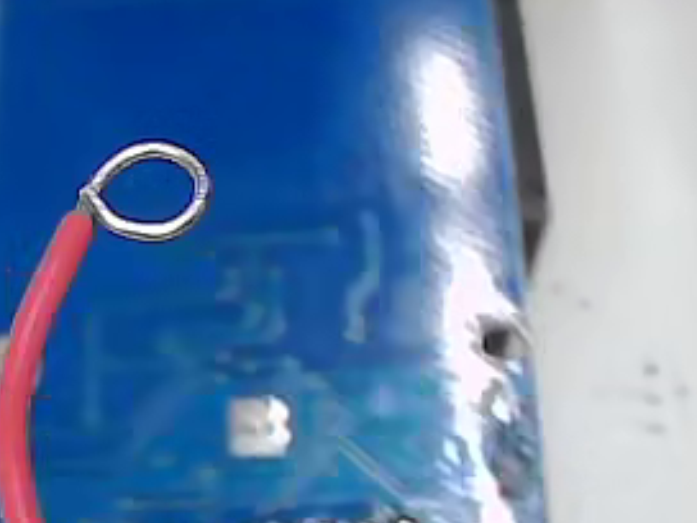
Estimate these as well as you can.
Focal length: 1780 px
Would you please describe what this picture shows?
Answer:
The picture shows a close-up of a shiny circuit board on a pale surface, with a coated wire ending in a bare metal loop over it.
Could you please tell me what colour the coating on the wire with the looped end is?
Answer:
The coating on the wire is a pinkish red.
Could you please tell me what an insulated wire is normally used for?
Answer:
An insulated wire is normally used to carry electricity safely between parts of a circuit.
Could you estimate how far the point at (219, 311) is from the camera? [mm] Format: JSON
Answer:
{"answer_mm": 255}
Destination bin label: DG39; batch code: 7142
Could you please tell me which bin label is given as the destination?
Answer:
The destination bin label is DG39.
